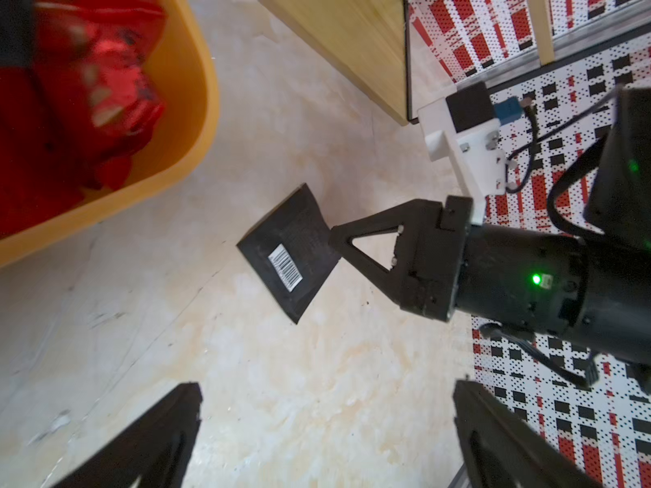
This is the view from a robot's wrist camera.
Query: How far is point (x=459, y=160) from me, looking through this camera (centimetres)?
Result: 19 cm.
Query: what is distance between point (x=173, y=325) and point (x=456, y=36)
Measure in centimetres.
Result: My estimate is 65 cm.
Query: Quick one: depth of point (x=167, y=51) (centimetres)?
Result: Point (x=167, y=51) sits about 12 cm away.
